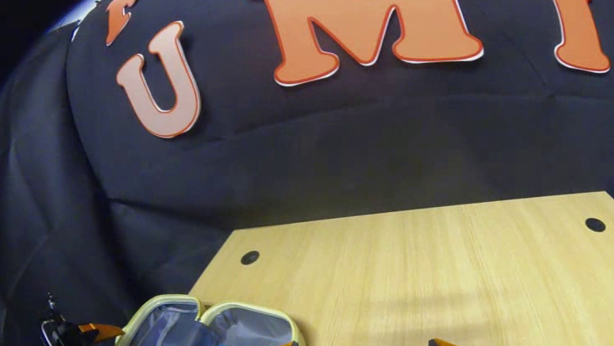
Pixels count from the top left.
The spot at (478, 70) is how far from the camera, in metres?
0.356 m.
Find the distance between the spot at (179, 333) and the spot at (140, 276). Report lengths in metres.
0.497 m.
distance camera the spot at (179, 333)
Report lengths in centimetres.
39.1 cm.
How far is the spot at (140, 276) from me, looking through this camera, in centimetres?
75.2 cm.
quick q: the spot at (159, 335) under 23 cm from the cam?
No.
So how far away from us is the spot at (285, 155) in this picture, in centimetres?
55.8 cm.
